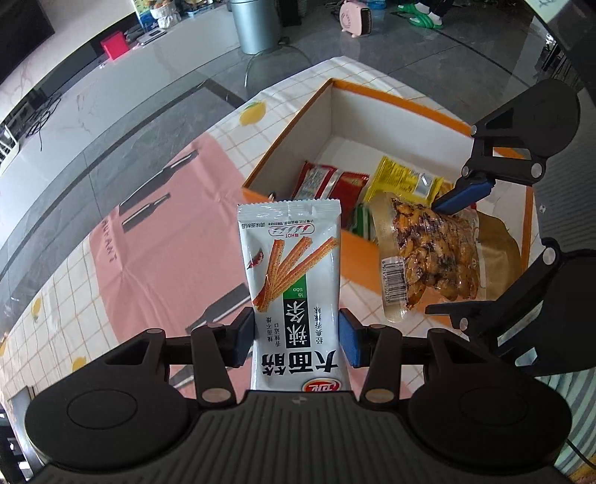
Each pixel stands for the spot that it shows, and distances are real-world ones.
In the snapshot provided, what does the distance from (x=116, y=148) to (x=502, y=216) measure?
58.11 inches

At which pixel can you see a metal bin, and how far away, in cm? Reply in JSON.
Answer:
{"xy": [253, 26], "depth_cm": 112.4}

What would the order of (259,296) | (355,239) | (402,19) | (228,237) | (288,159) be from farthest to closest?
(402,19)
(228,237)
(288,159)
(355,239)
(259,296)

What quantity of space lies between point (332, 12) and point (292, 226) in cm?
218.1

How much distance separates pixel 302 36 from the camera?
4.427 ft

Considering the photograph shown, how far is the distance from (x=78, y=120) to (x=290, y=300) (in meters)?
1.58

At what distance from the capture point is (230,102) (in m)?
1.11

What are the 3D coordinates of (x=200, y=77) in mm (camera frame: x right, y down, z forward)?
(-535, -929, 1235)

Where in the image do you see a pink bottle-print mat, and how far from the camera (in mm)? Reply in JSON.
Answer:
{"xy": [156, 223], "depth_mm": 383}

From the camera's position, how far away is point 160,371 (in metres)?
0.07

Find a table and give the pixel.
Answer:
(306, 93)

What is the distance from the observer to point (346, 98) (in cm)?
34.3

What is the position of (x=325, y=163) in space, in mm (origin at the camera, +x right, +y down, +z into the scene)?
(40, -125, 395)

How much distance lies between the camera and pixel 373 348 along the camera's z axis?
3.97 inches

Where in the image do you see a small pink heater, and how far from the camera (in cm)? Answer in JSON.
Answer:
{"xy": [355, 18], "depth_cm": 120.5}

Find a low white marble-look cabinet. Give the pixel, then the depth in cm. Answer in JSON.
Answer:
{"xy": [93, 93], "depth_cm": 95.2}

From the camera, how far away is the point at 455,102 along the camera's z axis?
1.03 meters

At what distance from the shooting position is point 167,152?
3.350 ft

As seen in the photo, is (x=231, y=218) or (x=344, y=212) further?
(x=231, y=218)

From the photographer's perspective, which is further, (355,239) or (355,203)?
(355,203)

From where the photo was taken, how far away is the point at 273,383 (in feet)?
0.45

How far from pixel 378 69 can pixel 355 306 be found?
52.22 inches
